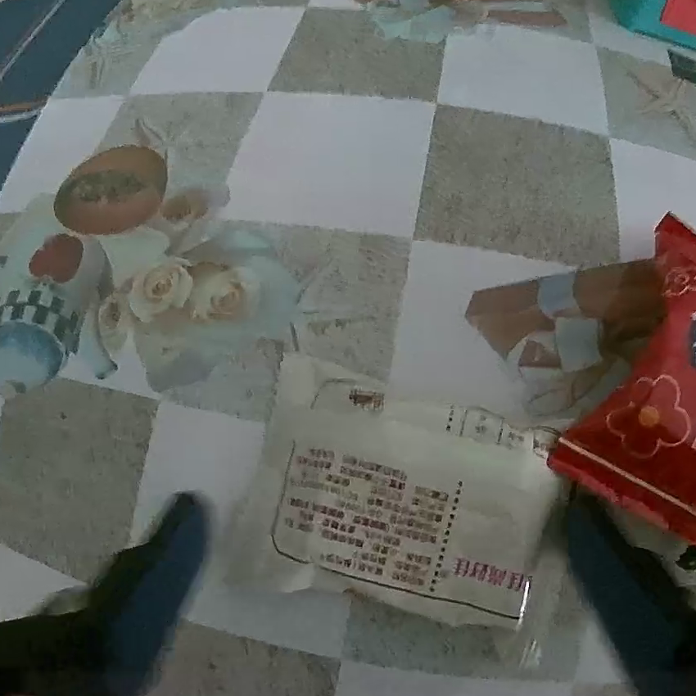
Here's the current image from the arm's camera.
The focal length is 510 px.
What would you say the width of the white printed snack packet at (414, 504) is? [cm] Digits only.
5

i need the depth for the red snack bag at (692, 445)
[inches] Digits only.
4

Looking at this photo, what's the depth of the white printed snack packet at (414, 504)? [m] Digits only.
0.11

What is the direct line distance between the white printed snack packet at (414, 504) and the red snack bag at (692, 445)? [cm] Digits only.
7

